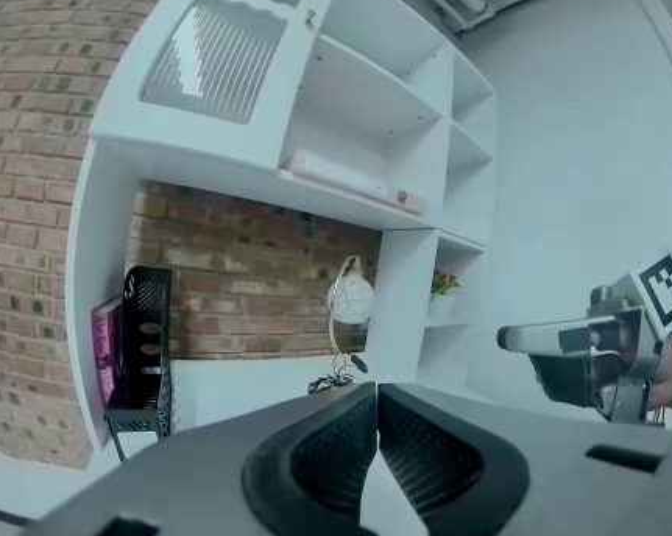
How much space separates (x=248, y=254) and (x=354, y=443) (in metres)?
0.639

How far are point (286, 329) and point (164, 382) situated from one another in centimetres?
38.7

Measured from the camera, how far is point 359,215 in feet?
1.940

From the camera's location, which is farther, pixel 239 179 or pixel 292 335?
pixel 292 335

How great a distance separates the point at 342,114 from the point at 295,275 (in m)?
0.509

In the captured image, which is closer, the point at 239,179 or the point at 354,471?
the point at 354,471

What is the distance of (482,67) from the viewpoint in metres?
0.866

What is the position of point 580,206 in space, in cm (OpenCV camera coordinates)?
(81.7, -21.7, 53.2)

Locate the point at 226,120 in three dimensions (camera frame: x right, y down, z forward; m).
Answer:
(-0.170, -0.221, 0.314)

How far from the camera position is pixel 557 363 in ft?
0.455

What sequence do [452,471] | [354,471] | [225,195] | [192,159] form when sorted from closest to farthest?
[452,471] < [354,471] < [192,159] < [225,195]

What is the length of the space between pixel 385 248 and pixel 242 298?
45.5cm

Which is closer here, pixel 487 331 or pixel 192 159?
pixel 192 159

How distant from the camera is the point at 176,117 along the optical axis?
0.920 feet

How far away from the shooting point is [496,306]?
2.548ft

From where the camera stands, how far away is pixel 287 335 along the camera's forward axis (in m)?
0.734

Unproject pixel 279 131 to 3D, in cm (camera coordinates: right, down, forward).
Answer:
(-9.4, -21.8, 34.8)

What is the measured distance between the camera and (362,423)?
0.281 feet

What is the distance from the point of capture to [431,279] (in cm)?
56.2

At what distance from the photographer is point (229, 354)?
65.2 centimetres

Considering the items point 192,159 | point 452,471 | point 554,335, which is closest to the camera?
point 452,471

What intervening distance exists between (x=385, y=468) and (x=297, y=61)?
76.6cm

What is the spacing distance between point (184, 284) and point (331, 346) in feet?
1.656
